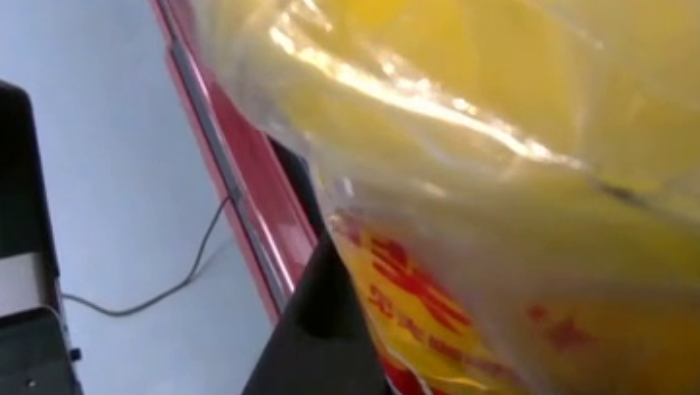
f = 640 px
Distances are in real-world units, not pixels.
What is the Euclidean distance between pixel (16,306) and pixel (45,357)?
~5.3cm.
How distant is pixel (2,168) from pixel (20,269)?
~11.4cm.
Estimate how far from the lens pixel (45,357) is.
~62.3cm.
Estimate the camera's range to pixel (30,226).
~66.2cm.
